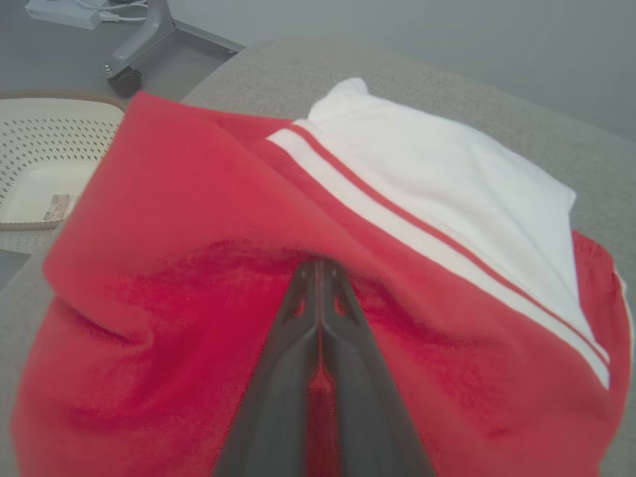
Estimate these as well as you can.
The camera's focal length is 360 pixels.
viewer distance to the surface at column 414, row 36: 508 mm
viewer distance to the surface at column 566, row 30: 407 mm
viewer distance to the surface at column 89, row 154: 596 mm
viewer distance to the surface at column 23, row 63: 747 mm
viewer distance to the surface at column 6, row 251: 548 mm
